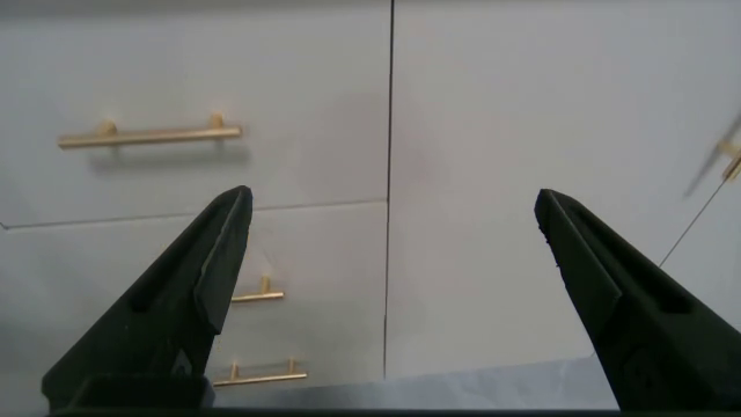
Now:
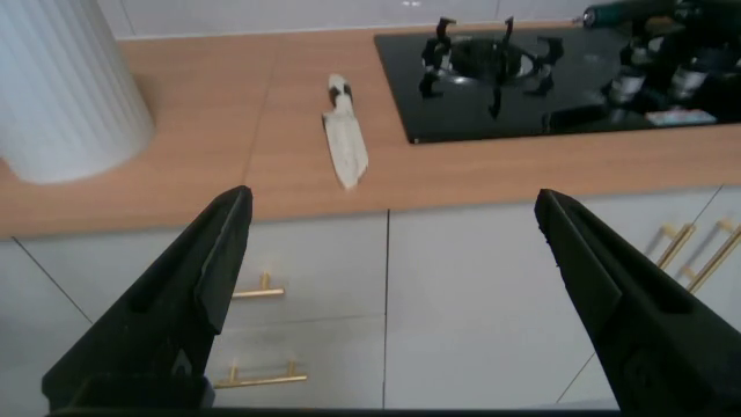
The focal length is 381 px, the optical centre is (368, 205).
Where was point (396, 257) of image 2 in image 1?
[393, 122]
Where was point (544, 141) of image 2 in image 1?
out of view
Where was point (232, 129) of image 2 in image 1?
out of view
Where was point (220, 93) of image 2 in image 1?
out of view
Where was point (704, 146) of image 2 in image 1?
out of view
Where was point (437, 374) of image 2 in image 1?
[444, 337]
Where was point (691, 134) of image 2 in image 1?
out of view
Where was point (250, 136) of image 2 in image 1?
out of view
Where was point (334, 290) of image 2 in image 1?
[307, 181]
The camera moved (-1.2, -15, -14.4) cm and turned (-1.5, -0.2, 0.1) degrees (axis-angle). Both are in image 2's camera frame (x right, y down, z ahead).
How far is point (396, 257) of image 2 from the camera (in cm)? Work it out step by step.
In image 1: (393, 122)
Lens distortion: small
With the camera's turn undone = (393, 122) rotated by (1.5, 0.2, -0.1) degrees = (394, 111)
Parallax in y = 111 - 257 = -146 px
Pixels from centre = 111 - 205 = -94 px
Depth = (focal length × move down - pixels from centre × move ahead) / parallax = (381 × (-15) - (-94) × (-14.4)) / (-146) = (-5715 - 1353.6) / (-146) = -7068.6 / (-146) = 48.4 cm
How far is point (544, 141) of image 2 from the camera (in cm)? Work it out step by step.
In image 1: out of view, so can't triangulate
Depth by eye ≈ 45.8 cm
